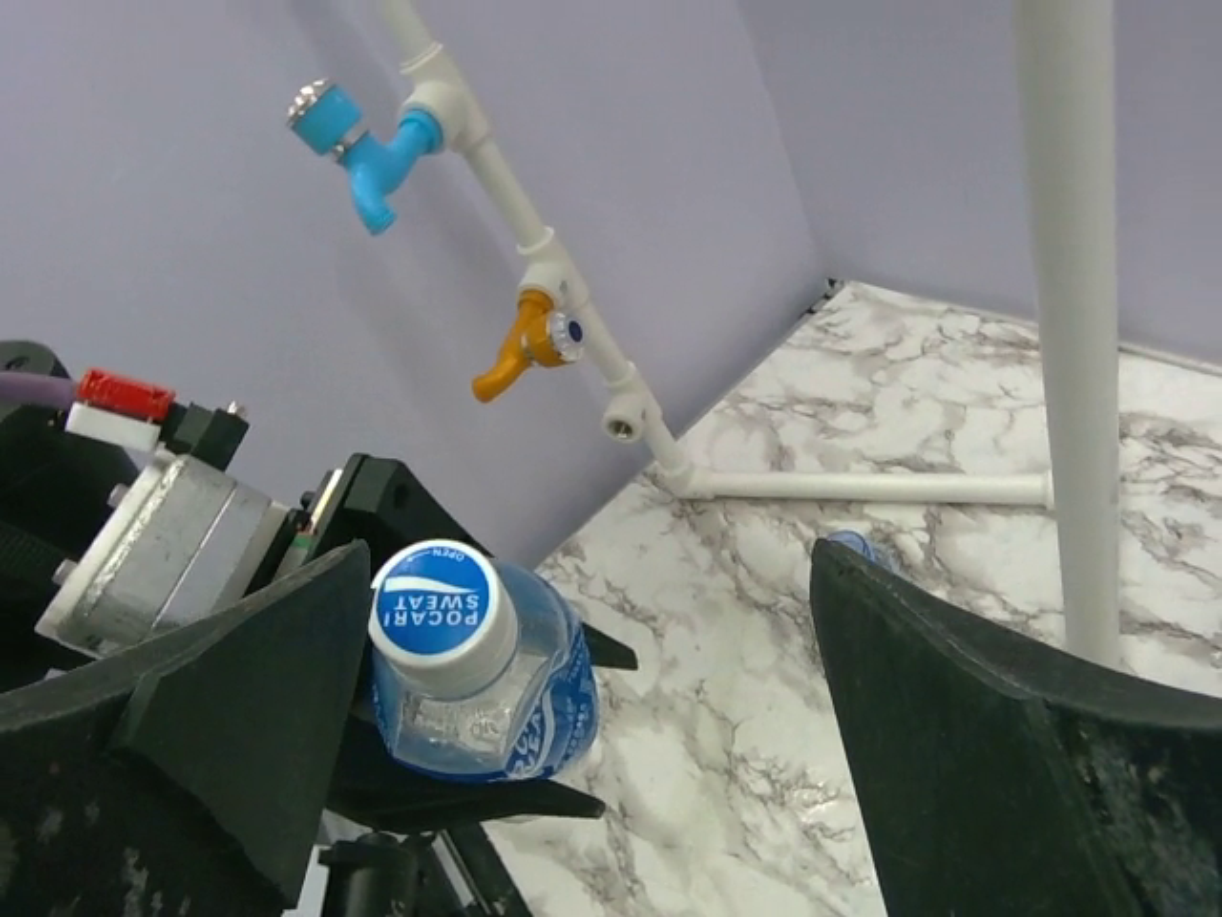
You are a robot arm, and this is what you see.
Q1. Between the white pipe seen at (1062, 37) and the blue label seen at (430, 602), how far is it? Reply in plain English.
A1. Straight line: 218 mm.

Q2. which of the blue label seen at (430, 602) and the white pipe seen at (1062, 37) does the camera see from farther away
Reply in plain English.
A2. It's the white pipe.

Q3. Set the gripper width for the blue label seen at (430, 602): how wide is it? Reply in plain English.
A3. 24 mm, roughly.

